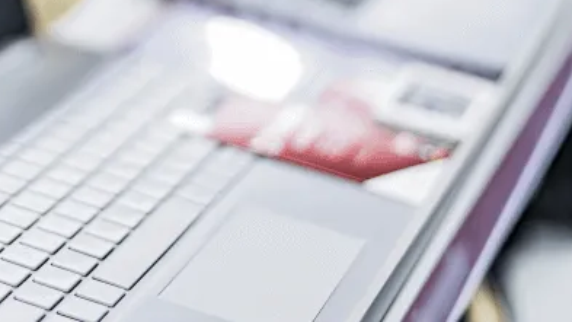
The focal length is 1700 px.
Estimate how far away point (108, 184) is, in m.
0.926
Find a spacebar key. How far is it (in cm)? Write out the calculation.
Position in the image: (147, 244)
Opposite edges: (104, 281), (191, 203)
Size in the image = sqrt((191 - 104)**2 + (281 - 203)**2) = 117 px
Actual size ~ 6.0 cm
Depth = focal length * actual size / size in the image = 1700 * 6.0 / 117 = 87.2 cm
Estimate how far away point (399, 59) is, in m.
1.101
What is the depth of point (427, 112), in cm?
101.8
